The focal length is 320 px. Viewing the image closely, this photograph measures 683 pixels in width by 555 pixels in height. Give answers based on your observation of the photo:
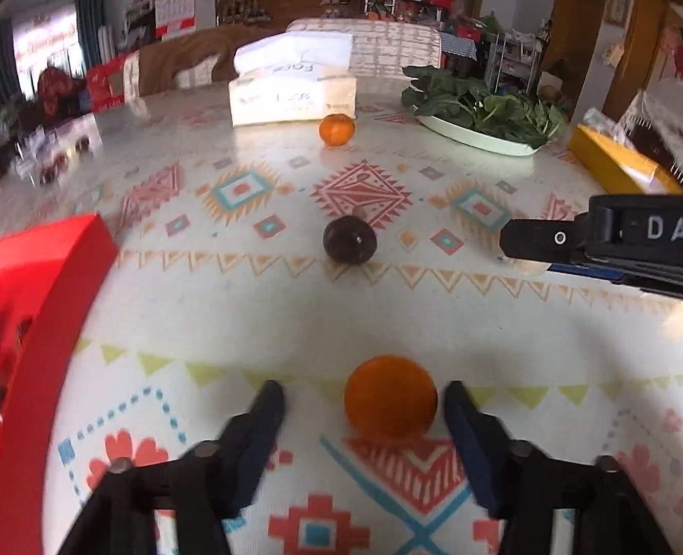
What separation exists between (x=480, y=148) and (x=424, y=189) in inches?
5.13

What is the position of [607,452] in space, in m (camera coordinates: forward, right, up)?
(0.096, 0.133, -0.085)

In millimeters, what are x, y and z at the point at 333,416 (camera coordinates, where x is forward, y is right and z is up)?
(119, -4, -56)

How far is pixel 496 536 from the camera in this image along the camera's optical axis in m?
0.080

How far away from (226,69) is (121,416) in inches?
33.31

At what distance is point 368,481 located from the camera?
0.101m

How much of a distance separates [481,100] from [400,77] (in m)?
0.542

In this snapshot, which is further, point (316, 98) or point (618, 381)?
point (316, 98)

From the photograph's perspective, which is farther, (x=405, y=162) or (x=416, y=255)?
(x=405, y=162)

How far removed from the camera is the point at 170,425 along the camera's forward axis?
0.368 feet

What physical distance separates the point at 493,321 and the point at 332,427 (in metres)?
0.099

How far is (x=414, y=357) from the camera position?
138 millimetres

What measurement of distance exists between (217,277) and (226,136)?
21.3cm

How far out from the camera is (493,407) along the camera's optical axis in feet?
0.392

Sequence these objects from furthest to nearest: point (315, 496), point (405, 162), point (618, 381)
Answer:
point (405, 162)
point (618, 381)
point (315, 496)

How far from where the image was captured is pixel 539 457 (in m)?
0.061

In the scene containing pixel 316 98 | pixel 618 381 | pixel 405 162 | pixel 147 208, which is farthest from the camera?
pixel 316 98

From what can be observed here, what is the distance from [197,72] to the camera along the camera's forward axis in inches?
26.03

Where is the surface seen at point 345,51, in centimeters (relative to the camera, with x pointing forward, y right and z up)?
(29.1, -0.1, 25.8)

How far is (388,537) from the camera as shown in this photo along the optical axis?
8.5 cm

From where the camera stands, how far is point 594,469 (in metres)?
0.052

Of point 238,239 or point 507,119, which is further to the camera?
point 507,119

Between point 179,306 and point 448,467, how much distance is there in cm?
15.3
